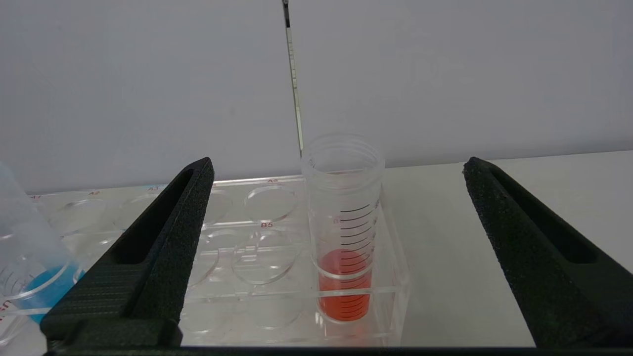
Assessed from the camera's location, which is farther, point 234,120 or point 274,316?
point 234,120

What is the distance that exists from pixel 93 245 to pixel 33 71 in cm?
15.1

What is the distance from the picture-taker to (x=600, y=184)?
12.00 inches

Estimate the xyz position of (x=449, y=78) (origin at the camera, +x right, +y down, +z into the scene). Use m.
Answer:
(0.119, -0.085, 0.277)

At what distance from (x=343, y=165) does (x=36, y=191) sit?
32.6cm

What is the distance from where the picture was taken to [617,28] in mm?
257

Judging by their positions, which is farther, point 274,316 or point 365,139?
point 365,139

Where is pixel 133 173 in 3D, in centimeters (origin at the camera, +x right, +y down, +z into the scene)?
(-18.2, -0.2, 32.1)

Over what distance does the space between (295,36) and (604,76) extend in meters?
0.276

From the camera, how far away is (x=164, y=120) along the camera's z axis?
0.941 feet

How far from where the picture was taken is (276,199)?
29.5 cm

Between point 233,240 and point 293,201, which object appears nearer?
point 233,240

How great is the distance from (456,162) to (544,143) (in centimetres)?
9.0

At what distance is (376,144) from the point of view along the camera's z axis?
12.31 inches

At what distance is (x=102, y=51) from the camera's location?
0.248 meters

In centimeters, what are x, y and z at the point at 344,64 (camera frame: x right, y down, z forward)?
(2.6, -9.2, 26.2)

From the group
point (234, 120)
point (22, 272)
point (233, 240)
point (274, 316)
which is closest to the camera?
point (22, 272)

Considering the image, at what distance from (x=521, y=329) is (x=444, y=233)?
86mm

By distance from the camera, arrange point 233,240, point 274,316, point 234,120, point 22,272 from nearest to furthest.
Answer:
point 22,272, point 274,316, point 233,240, point 234,120

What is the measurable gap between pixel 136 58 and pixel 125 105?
0.046m

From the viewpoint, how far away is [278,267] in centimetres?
23.3

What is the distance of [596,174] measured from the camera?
1.043 ft

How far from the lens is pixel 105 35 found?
240mm
